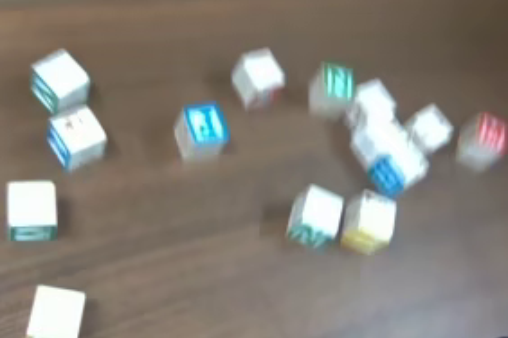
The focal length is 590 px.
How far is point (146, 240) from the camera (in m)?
0.422
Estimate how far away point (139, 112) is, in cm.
47.1
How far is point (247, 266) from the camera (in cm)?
43.6
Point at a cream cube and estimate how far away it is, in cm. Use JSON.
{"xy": [60, 304], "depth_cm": 35.5}
